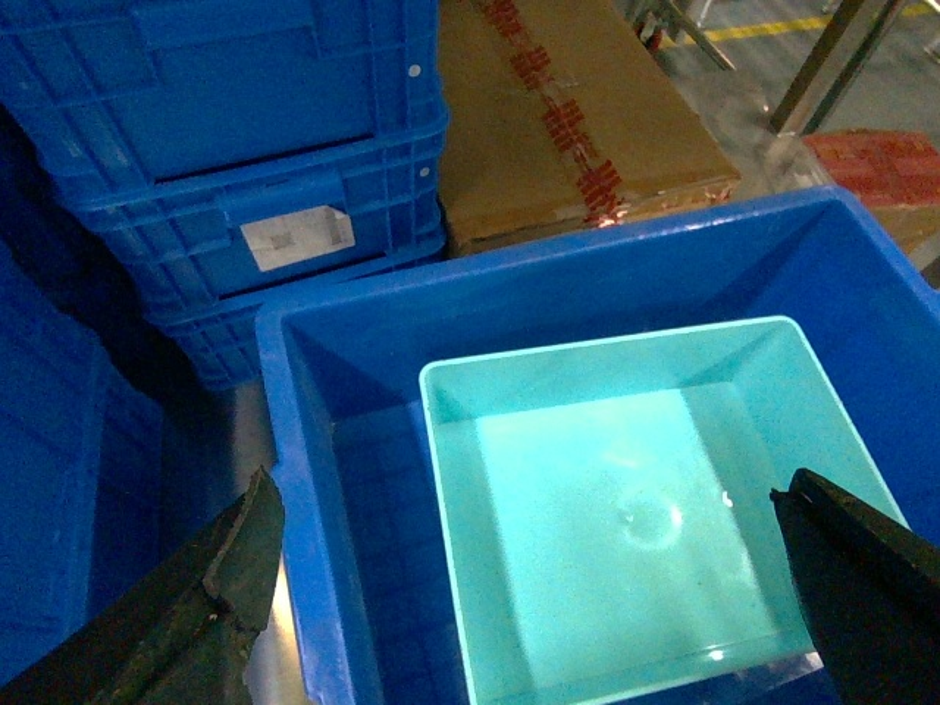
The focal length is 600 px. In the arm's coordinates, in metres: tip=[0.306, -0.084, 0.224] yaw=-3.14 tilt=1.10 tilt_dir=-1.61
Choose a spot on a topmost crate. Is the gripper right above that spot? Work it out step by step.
Topmost crate: pixel (138, 94)
Where the gripper would land: (471, 668)
Gap right in the picture ~ -0.227 m
Gap up in the picture ~ 0.336 m
Picture right, in the arm's axes = (cos(yaw), sin(yaw)) = (cos(-3.14), sin(-3.14)) = (-1.000, -0.002)
Picture up, in the arm's axes = (-sin(yaw), cos(yaw)) = (0.002, -1.000)
Move = gap right * picture right + gap up * picture up = -0.227 * (-1.000, -0.002) + 0.336 * (0.002, -1.000) = (0.228, -0.336) m
Target = tip + move = (0.306, -0.084) + (0.228, -0.336) = (0.534, -0.420) m
Length of the move = sqrt(0.228**2 + (-0.336)**2) = 0.406 m
Lined up (within 0.02 m)? 0.406 >= 0.02, so no
